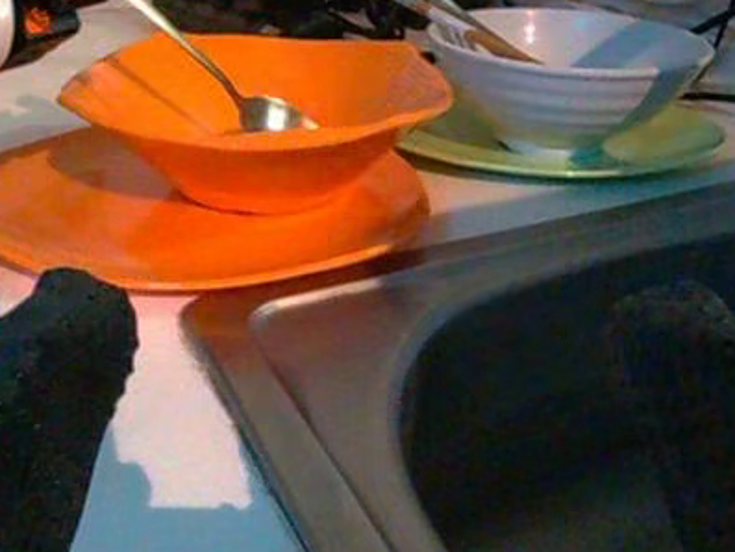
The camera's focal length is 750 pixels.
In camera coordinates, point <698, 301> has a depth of 91 millimeters.
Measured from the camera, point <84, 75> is 350 millimeters away.
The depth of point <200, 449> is 226 millimeters.
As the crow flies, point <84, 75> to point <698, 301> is 331 millimeters.
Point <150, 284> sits 280 millimeters from the camera.
